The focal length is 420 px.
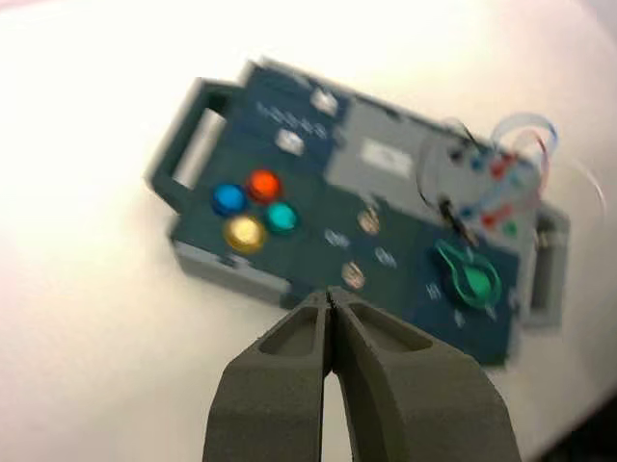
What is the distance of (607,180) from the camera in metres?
0.55

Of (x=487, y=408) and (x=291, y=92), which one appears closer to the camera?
(x=487, y=408)

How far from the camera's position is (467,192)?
41.0 centimetres

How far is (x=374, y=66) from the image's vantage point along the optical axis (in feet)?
1.77

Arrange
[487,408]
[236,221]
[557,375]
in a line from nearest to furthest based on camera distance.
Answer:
[487,408]
[236,221]
[557,375]

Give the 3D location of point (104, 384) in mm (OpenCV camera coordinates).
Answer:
(-184, 139, 370)

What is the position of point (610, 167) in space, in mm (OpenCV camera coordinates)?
(398, -83, 554)

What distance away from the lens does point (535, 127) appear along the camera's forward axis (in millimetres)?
552

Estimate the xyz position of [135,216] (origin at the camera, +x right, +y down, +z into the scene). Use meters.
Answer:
(-0.177, -0.015, 0.423)

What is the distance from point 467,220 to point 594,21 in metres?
0.49

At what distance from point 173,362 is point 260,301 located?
99 millimetres

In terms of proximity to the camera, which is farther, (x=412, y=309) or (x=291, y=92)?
(x=291, y=92)

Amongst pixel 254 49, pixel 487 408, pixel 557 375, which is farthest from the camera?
pixel 254 49

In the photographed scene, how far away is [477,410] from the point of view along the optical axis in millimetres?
70

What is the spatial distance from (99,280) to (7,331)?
89 millimetres

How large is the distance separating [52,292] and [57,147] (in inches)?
6.11

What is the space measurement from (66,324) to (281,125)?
10.82 inches

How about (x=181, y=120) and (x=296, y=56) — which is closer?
(x=181, y=120)

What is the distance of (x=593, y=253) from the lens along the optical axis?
1.661ft

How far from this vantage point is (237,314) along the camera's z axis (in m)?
0.41

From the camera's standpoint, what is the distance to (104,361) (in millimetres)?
376

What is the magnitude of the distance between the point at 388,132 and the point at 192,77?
0.24 metres

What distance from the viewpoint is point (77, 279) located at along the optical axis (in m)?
0.39
